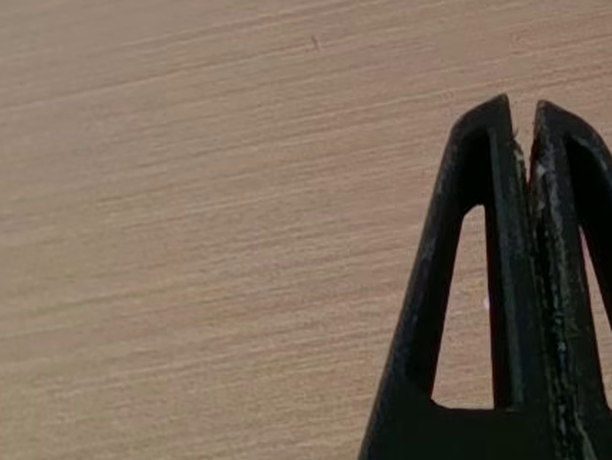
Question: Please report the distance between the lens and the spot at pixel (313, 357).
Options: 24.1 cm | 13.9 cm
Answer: 24.1 cm

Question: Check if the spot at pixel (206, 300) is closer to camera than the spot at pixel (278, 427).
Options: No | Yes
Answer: No

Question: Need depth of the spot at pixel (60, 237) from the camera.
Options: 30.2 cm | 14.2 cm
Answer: 30.2 cm

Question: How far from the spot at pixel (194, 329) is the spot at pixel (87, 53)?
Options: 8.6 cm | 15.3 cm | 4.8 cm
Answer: 15.3 cm

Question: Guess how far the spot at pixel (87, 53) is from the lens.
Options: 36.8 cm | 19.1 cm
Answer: 36.8 cm

